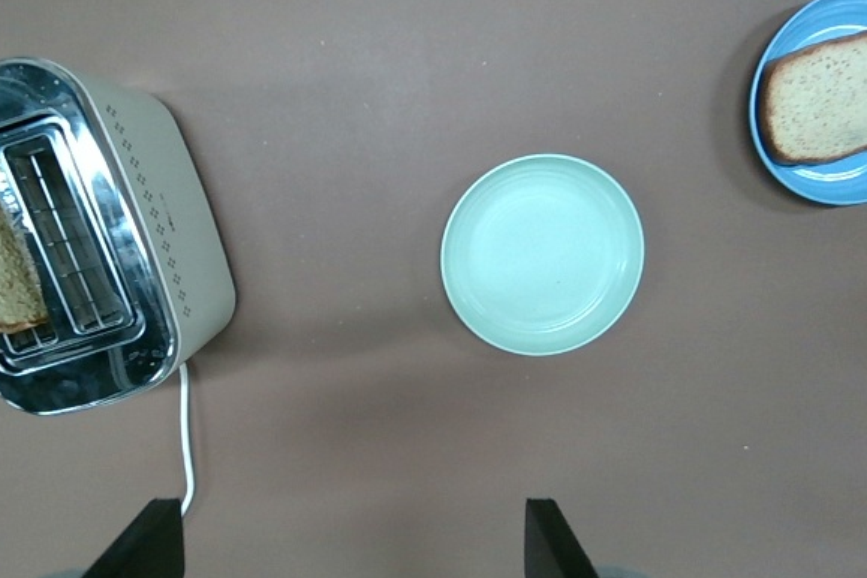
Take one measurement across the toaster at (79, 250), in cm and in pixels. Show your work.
Physical span ≈ 24.6 cm
Edges: (0, 60), (139, 392)
Span in the image = √((139 − 0)² + (392 − 60)²) = 360 px
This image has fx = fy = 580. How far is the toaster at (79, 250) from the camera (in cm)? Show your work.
Distance from the camera = focal length × physical span ÷ span in the image = 580 × 24.6 ÷ 360 = 39.6 cm
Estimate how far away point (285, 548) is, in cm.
65.7
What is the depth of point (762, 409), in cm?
62.1
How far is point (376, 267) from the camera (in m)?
0.59
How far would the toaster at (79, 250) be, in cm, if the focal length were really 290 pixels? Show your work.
Distance from the camera = focal length × physical span ÷ span in the image = 290 × 24.6 ÷ 360 = 19.8 cm
